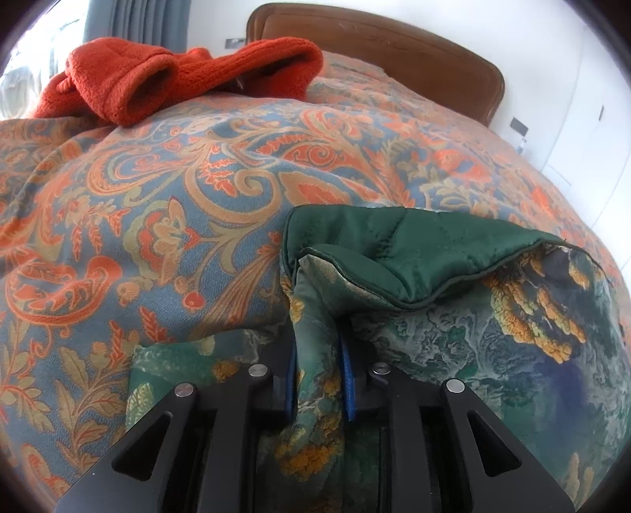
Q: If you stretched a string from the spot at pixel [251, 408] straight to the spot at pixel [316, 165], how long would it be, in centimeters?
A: Approximately 16.7 cm.
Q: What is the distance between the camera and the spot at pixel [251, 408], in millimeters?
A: Maybe 61 mm.
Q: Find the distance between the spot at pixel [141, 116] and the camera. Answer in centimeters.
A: It's roughly 20.3 cm from the lens.
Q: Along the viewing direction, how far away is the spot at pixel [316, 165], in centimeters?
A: About 17.7 cm.
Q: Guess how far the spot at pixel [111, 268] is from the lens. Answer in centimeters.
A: Close to 9.1 cm.
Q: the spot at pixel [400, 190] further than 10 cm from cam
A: yes
